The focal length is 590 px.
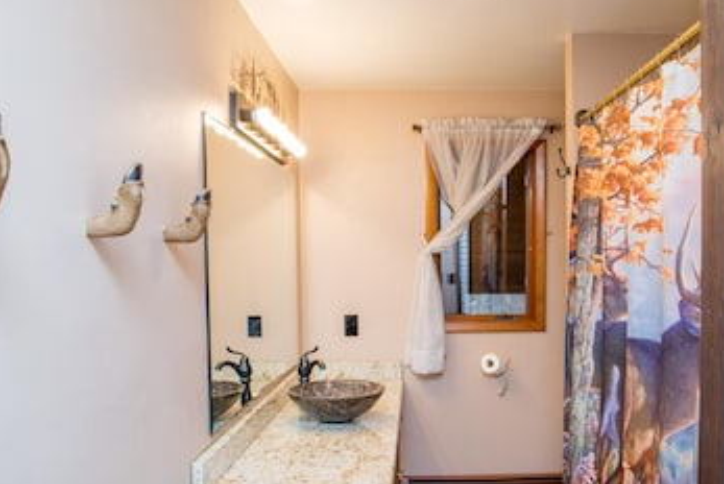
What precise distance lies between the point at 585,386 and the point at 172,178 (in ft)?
5.61

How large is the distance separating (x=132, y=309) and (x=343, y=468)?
88cm

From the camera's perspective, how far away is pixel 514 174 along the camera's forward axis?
3.31 metres

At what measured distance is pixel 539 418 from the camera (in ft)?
10.5

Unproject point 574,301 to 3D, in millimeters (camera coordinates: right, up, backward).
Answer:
(930, -261, -2472)

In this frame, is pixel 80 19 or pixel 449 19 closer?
pixel 80 19

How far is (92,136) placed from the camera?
124 centimetres

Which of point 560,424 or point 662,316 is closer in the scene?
point 662,316

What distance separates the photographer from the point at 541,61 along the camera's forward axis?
111 inches

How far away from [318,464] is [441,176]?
1800mm

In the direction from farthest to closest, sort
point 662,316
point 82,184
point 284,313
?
point 284,313 > point 662,316 > point 82,184

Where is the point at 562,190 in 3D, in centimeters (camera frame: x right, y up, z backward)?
(113, 28, -324)

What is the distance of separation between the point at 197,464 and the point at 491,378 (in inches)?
77.3

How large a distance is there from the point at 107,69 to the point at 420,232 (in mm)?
2185

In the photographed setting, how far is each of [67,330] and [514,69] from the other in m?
2.44

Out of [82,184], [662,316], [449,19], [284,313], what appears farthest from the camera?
[284,313]

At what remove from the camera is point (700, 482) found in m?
0.89

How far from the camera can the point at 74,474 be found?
1.12 m

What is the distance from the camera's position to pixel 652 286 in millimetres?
1643

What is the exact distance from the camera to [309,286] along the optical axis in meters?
3.32

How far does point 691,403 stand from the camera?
1.34 m

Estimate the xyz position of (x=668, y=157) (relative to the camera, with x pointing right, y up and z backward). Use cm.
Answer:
(83, 22, -153)

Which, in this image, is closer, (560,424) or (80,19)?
(80,19)
